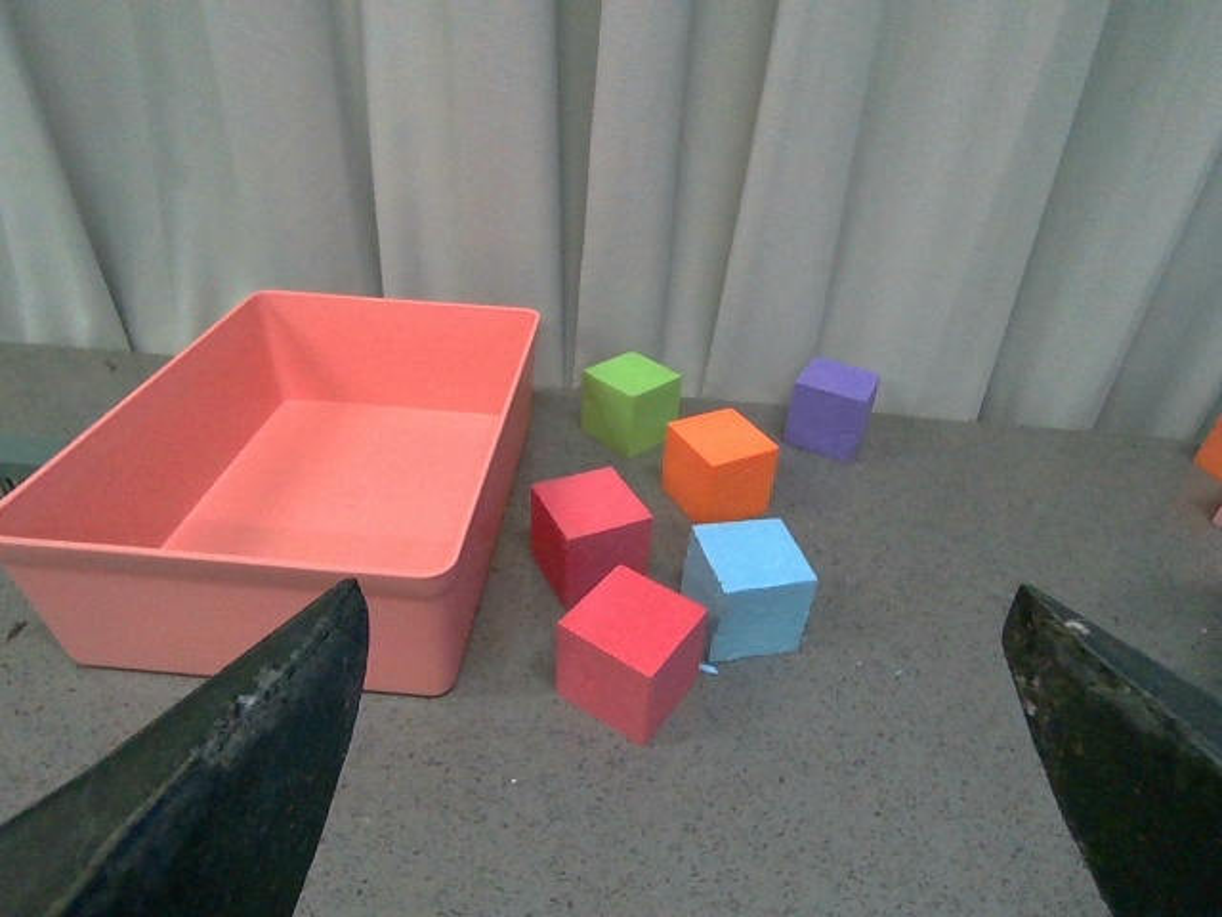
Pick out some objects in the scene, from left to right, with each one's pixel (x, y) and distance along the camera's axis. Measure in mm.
1. pink plastic bin: [302, 444], 634 mm
2. red cube: [589, 524], 471 mm
3. green cube: [631, 398], 615 mm
4. red cube: [631, 650], 390 mm
5. orange cube: [716, 465], 534 mm
6. light blue cube: [757, 585], 431 mm
7. purple cube: [831, 402], 637 mm
8. orange cube: [1209, 457], 679 mm

